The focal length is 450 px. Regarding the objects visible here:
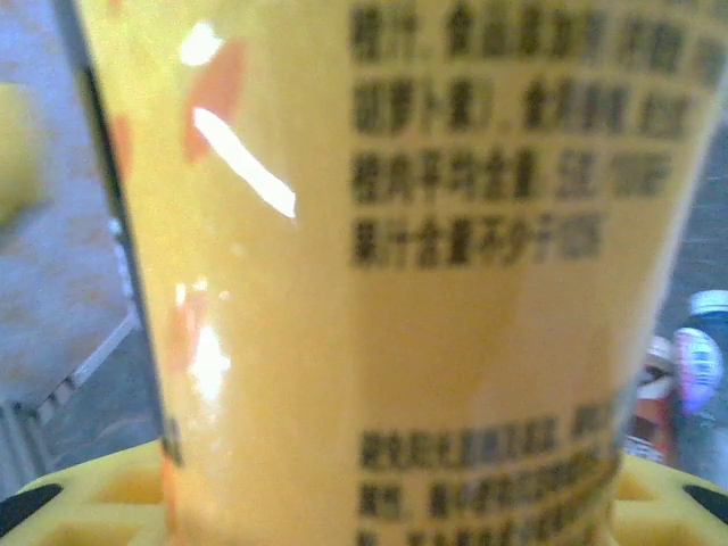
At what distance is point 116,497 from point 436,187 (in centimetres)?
6.1

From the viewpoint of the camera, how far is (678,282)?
37.0 cm

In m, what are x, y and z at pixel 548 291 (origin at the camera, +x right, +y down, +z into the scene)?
(0.021, 0.003, 0.052)

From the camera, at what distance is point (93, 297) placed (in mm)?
655

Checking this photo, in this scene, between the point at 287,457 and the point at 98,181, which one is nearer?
the point at 287,457

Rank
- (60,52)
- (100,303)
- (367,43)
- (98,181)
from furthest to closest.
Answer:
1. (100,303)
2. (98,181)
3. (60,52)
4. (367,43)

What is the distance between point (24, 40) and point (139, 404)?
435mm

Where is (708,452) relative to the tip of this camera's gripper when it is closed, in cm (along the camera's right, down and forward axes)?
(21.0, 7.8, 18.0)

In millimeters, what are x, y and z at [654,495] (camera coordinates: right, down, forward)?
(39, 31, 60)

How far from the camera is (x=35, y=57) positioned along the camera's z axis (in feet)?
1.670

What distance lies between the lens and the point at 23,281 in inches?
22.97

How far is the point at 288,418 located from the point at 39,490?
41 millimetres

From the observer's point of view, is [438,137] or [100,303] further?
[100,303]

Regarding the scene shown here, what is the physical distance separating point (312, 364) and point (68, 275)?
0.704 metres

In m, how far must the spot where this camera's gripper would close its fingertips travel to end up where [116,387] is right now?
0.577

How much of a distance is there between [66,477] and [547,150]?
8.0cm

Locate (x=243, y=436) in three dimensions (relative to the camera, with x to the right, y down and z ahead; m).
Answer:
(-0.015, 0.020, 0.054)

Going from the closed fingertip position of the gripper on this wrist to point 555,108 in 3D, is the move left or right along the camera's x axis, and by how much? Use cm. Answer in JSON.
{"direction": "right", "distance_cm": 2.0}

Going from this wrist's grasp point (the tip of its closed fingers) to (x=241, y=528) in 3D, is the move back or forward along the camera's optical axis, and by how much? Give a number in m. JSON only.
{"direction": "back", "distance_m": 0.038}

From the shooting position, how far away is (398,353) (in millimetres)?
51

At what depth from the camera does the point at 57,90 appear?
0.534m

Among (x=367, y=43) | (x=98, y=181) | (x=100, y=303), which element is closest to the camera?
(x=367, y=43)

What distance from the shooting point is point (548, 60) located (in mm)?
47

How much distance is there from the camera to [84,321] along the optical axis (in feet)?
2.159

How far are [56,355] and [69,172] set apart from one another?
0.273 metres

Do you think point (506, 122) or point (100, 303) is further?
point (100, 303)

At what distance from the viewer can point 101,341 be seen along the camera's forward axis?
0.688 metres
